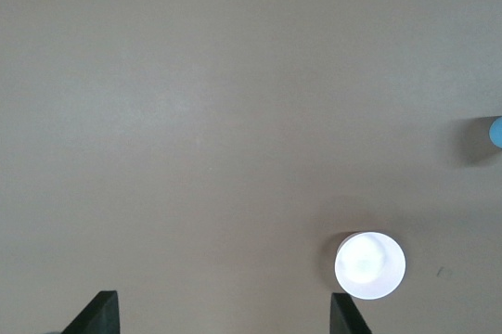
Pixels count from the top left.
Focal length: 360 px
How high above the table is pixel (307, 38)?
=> 0.000m.
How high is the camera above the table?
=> 0.634m.
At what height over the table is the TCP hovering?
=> 0.481m.
